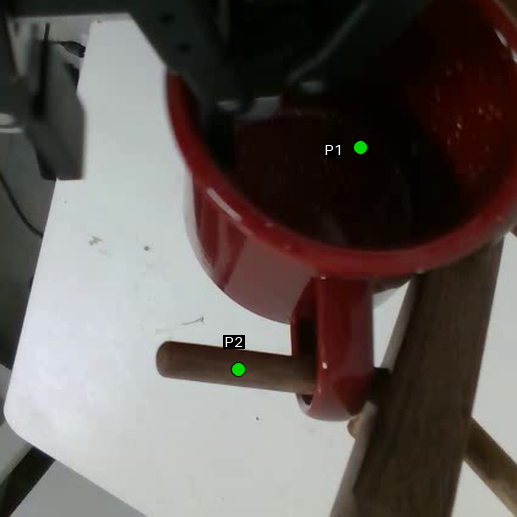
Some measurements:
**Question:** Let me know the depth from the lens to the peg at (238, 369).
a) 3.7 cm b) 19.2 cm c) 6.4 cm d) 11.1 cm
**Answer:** b)

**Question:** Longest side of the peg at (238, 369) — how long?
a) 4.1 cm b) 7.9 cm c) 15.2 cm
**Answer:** a)

